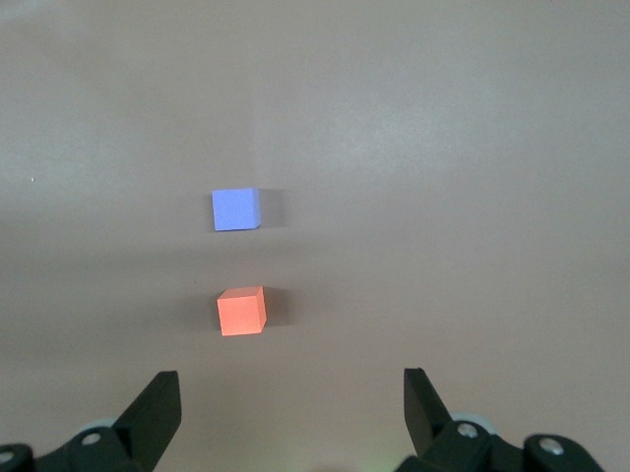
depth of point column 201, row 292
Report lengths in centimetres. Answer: about 65.6 centimetres
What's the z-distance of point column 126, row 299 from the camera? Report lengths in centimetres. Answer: about 66.1 centimetres
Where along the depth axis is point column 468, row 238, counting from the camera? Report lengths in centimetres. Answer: about 63.2 centimetres
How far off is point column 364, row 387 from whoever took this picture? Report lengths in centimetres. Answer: about 67.7 centimetres
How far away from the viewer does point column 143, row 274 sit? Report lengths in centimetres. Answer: about 65.4 centimetres
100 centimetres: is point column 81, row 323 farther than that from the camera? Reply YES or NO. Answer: NO
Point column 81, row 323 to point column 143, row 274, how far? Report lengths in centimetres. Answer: about 14.8 centimetres
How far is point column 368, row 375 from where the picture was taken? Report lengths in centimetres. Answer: about 67.2 centimetres
